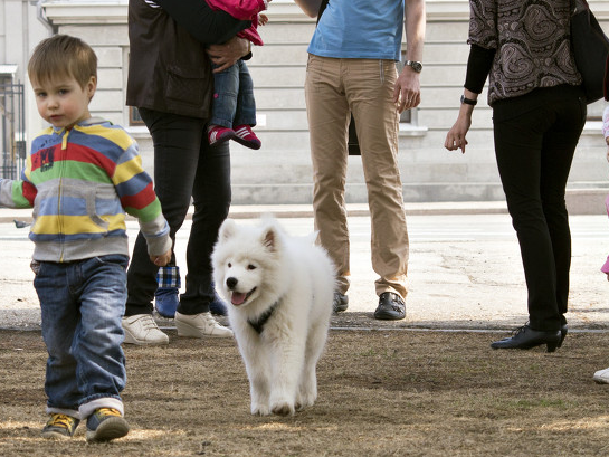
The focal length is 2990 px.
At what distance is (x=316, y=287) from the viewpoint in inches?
420

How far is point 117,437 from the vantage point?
941 centimetres

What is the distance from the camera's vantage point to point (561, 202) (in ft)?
45.3

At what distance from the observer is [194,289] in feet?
49.1

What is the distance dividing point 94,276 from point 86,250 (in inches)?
3.7

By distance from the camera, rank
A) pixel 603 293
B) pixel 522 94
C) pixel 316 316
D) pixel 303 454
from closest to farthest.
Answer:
1. pixel 303 454
2. pixel 316 316
3. pixel 522 94
4. pixel 603 293

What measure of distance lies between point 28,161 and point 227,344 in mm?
4490

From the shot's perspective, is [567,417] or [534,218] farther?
[534,218]

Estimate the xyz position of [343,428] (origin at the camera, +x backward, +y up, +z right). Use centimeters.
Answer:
(-989, -66, 13)

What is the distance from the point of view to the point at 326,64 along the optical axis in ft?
51.7

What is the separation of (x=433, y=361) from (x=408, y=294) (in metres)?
6.26

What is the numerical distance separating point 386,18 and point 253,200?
3690cm

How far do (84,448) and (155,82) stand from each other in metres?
4.98

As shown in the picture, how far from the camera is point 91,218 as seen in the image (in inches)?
380

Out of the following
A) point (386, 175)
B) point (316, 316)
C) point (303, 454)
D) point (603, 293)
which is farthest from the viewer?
point (603, 293)

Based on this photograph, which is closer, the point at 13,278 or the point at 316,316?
the point at 316,316

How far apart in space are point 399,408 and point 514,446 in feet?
5.26

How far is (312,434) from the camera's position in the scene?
31.8 feet

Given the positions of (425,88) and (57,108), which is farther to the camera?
(425,88)

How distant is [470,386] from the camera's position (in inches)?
460

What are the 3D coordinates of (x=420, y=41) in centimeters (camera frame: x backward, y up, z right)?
(-1592, 99, 62)

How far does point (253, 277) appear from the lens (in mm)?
10169

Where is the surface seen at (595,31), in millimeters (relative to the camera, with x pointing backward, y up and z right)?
(-13300, 872, 1288)
